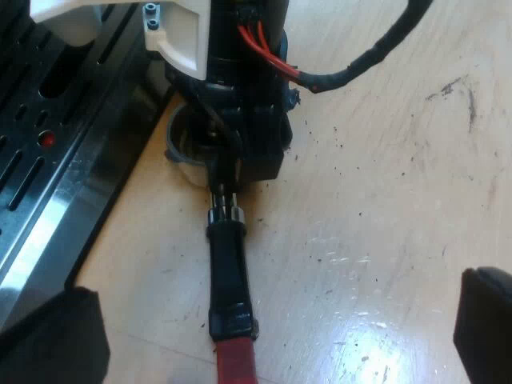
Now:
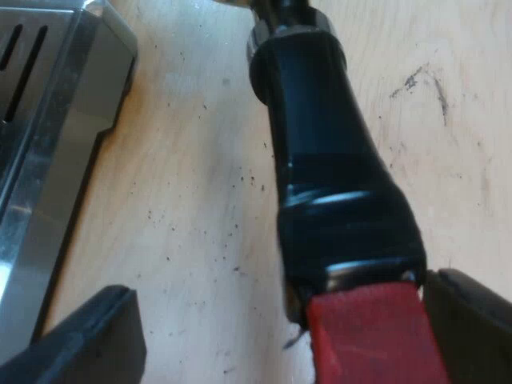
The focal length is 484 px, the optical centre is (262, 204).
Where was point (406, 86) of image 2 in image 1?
[443, 92]
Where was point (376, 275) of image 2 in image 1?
moved
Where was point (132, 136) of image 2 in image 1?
hidden
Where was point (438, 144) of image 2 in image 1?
[458, 147]
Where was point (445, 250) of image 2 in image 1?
[443, 238]
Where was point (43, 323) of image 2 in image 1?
[97, 232]
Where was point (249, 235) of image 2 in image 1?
[276, 195]
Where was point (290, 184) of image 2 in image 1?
moved
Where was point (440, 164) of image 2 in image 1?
[456, 165]
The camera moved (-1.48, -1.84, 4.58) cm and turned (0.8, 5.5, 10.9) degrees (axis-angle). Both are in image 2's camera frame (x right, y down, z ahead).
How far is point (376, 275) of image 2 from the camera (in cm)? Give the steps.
Same point in image 1: it moved, so can't triangulate
Estimated depth ≈ 9.0 cm
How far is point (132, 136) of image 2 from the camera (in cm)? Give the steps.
Same point in image 1: hidden, so can't triangulate
Estimated depth ≈ 31.4 cm
